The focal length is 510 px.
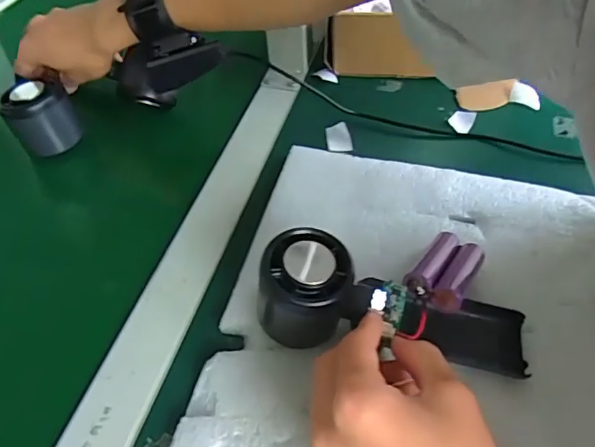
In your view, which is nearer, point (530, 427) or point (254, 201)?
point (530, 427)

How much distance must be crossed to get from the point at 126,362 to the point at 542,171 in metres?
0.360

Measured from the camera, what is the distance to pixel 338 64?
51.0cm

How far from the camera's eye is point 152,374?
33.4cm

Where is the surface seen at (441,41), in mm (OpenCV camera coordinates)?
(97, -121, 328)

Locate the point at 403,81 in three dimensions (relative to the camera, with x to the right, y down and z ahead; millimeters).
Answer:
(111, -149, 521)

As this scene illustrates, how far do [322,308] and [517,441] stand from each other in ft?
0.429

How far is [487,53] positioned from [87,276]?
1.684 ft

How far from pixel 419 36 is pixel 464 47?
0.102ft

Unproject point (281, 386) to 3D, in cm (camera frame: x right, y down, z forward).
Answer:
(-0.9, 9.4, 31.7)

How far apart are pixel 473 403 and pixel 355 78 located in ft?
1.218

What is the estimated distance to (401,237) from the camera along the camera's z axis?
14.94 inches

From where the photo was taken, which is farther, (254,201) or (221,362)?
(254,201)

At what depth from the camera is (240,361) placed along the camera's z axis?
1.071 feet

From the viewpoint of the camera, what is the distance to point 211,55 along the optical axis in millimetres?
436

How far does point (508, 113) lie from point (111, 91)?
0.405m

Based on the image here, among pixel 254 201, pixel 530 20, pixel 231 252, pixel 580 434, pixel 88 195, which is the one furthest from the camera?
pixel 88 195

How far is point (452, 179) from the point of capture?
0.414 meters

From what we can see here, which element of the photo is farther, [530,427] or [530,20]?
[530,427]

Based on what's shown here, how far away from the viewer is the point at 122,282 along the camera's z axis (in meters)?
0.636

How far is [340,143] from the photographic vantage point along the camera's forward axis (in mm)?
466

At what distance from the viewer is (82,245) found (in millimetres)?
622

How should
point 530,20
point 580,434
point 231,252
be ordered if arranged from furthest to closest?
point 231,252, point 580,434, point 530,20
